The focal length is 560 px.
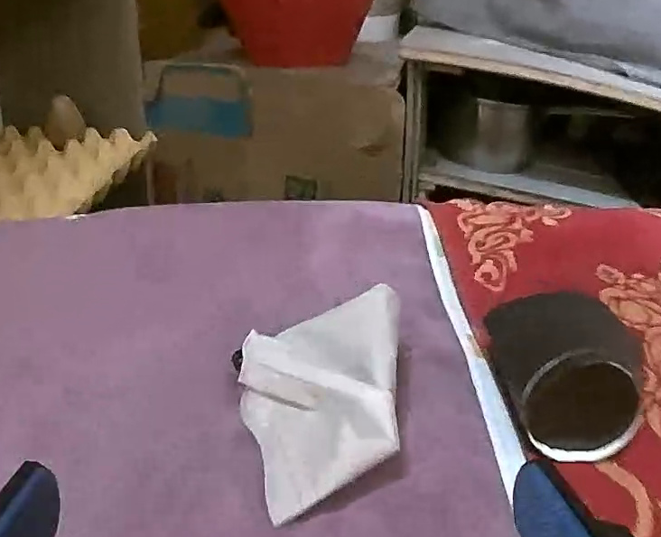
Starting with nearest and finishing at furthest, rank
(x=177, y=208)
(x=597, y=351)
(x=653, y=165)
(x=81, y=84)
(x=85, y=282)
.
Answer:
(x=597, y=351)
(x=85, y=282)
(x=177, y=208)
(x=81, y=84)
(x=653, y=165)

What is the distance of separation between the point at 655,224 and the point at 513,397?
0.292m

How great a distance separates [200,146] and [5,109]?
0.340 m

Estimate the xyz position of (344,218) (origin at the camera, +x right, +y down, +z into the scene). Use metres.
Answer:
(0.010, -0.035, 0.394)

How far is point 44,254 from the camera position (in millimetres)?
356

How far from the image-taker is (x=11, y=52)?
69.1 cm

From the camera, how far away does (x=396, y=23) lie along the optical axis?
0.922 metres

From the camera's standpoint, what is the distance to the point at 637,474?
0.224m

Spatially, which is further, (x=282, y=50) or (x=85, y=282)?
(x=282, y=50)

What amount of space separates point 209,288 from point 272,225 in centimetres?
7.6

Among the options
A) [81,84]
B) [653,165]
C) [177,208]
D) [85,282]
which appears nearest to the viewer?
[85,282]

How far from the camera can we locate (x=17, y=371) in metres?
0.264

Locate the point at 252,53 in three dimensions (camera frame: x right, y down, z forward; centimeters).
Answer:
(-10.3, -29.8, 72.6)

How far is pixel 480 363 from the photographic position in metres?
0.288

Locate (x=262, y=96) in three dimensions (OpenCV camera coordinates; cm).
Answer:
(-8.3, -21.9, 68.1)

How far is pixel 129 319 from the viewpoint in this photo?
0.304 meters

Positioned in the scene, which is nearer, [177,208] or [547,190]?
[177,208]

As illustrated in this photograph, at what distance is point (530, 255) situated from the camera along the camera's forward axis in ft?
1.233

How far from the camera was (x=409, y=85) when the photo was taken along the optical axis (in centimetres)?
74.5

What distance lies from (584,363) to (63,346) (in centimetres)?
26.3

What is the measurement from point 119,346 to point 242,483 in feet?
0.373

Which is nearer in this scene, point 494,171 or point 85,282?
point 85,282

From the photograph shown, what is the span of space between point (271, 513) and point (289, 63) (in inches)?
25.13
